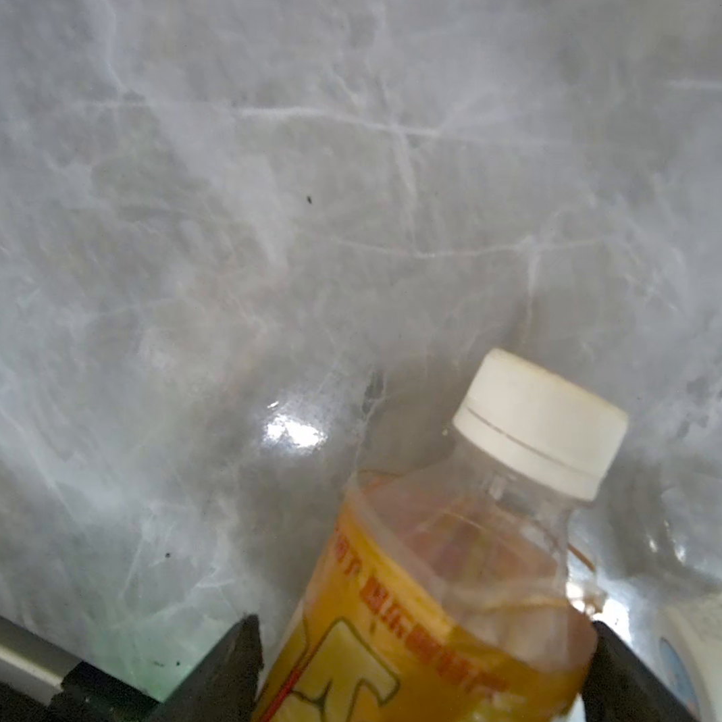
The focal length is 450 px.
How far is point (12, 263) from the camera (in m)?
0.118
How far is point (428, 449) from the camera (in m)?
0.122
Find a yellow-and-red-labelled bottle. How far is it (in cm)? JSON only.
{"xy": [417, 695], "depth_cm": 7.2}
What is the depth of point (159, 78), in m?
0.108
